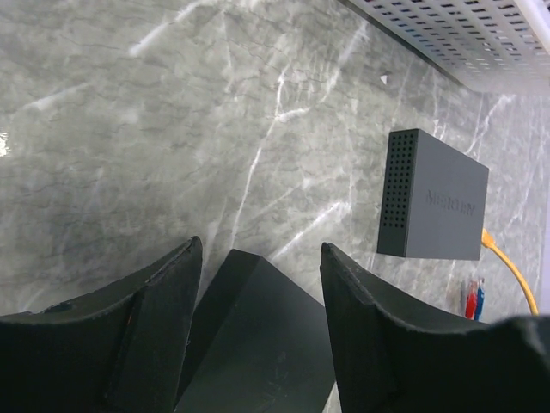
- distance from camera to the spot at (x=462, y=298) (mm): 394
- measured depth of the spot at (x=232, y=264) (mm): 171
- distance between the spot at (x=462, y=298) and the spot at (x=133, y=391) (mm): 411
